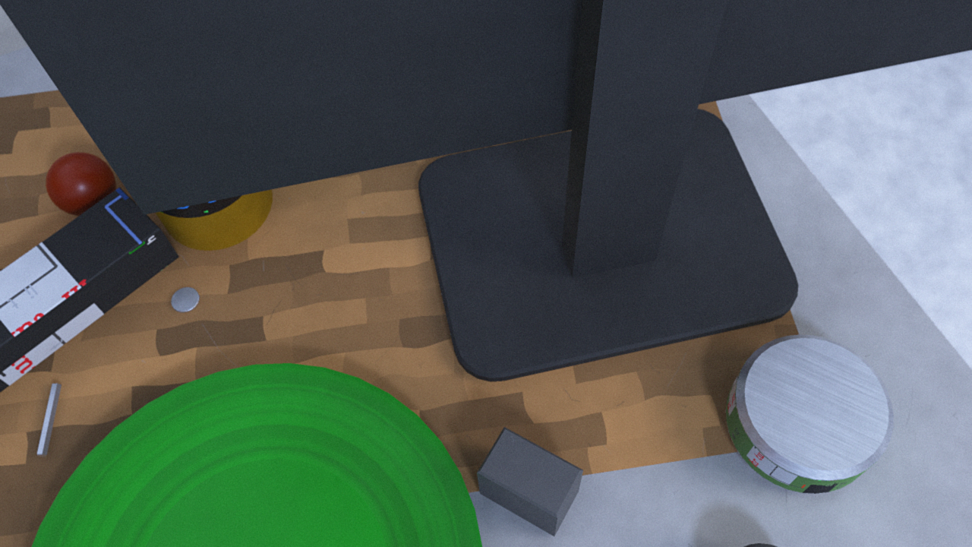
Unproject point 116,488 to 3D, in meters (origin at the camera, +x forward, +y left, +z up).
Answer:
(0.484, 0.207, -0.120)

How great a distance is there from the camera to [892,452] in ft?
1.623

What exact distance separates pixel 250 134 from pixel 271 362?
178mm

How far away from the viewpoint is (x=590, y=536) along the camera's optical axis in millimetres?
477

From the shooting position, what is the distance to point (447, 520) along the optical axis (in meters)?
0.466

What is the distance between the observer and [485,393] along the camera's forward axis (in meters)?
0.520

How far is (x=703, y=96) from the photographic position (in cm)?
45.8

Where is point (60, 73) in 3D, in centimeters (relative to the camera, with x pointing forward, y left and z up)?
(35.1, 17.3, 8.1)

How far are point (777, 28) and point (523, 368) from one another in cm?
23.3

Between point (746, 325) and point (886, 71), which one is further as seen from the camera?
point (886, 71)

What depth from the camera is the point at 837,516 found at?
478 mm

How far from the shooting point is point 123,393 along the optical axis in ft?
1.731

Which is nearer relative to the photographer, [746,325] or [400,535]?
[400,535]

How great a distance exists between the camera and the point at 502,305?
53.7 cm

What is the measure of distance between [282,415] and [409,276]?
0.121 metres

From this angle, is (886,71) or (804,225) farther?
(886,71)

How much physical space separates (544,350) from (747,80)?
192 millimetres
